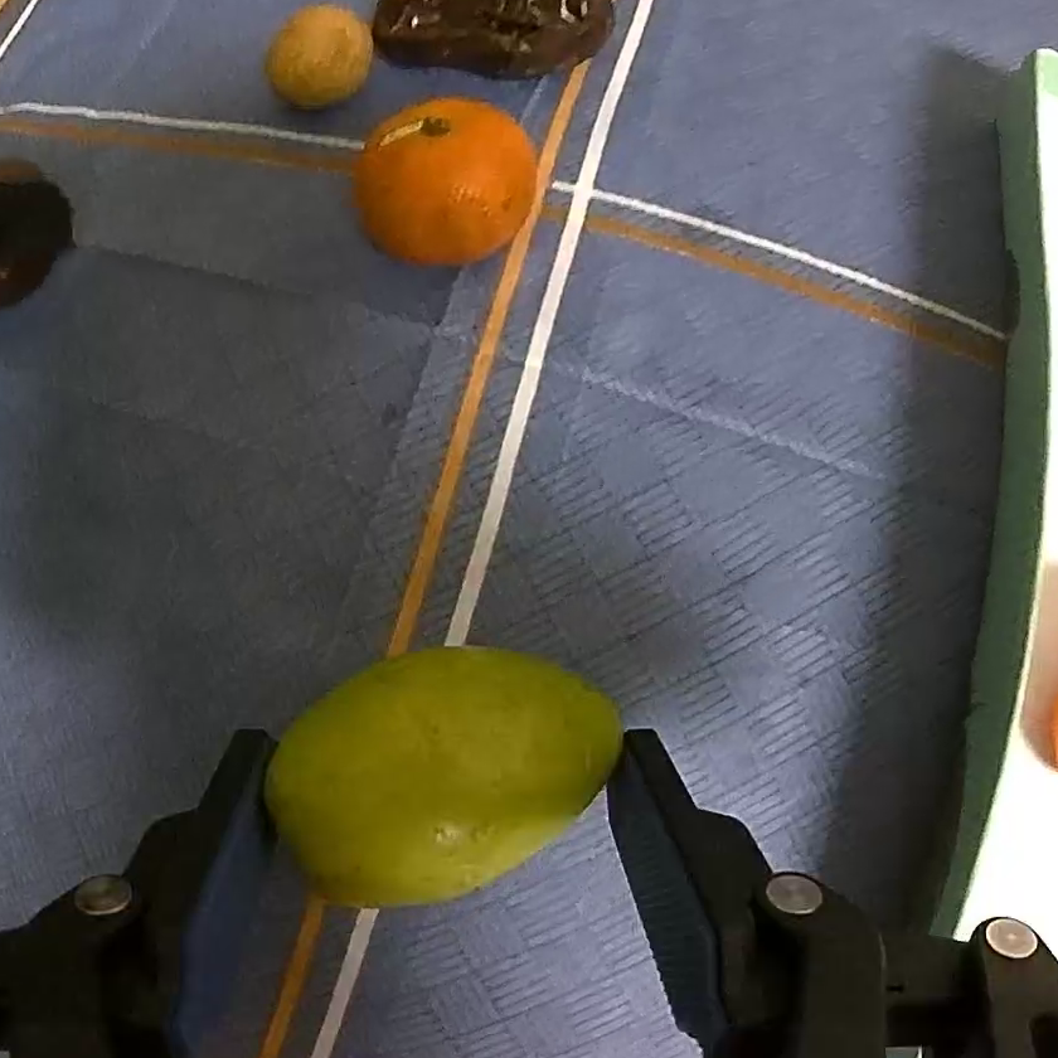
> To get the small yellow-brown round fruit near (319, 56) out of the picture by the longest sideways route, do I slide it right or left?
right
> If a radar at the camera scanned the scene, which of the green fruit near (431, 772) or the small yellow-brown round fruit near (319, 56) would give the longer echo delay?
the small yellow-brown round fruit
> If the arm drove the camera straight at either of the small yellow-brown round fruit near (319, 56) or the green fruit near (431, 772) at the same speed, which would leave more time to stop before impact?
the small yellow-brown round fruit
